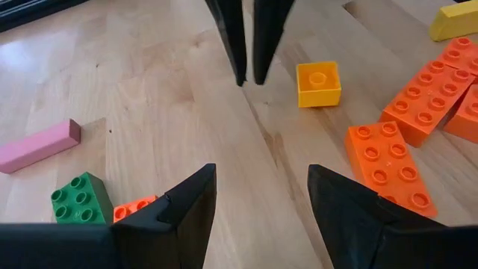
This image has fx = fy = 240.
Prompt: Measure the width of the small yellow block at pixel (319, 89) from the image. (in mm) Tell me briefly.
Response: The small yellow block at pixel (319, 89): about 32 mm.

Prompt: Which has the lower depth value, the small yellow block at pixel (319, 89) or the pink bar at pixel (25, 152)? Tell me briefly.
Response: The small yellow block, by the look of it.

